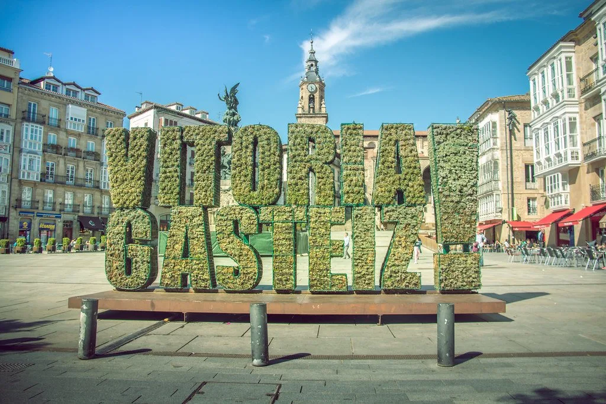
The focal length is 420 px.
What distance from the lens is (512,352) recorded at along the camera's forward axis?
6695mm

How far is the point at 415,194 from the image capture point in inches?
386

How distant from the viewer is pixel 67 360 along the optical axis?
249 inches

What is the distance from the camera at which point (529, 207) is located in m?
42.0

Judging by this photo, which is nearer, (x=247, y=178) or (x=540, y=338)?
(x=540, y=338)

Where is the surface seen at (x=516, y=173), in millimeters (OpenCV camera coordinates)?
(21661, -2876, 42281)

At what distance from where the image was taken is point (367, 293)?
384 inches

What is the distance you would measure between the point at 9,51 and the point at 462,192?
51.9 m

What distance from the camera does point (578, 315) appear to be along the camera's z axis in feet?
30.7

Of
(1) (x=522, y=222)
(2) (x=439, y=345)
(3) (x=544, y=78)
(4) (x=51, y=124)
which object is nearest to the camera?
(2) (x=439, y=345)

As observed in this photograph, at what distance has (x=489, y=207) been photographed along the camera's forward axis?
44625 millimetres

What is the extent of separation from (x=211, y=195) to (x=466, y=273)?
6331mm

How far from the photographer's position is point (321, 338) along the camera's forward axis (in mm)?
7797

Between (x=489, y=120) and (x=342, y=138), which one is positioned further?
(x=489, y=120)

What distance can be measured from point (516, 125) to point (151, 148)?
41.6m

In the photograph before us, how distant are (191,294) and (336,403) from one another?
238 inches

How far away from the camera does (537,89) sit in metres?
33.1

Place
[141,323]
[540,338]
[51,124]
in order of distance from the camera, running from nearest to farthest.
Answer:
1. [540,338]
2. [141,323]
3. [51,124]

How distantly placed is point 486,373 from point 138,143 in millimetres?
9057

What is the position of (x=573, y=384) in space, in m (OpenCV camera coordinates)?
(3.36, 2.27, 5.20)

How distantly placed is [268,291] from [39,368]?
5020 mm

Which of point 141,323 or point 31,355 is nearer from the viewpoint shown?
point 31,355

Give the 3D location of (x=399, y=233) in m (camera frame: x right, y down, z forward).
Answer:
(2.24, 0.74, 9.67)
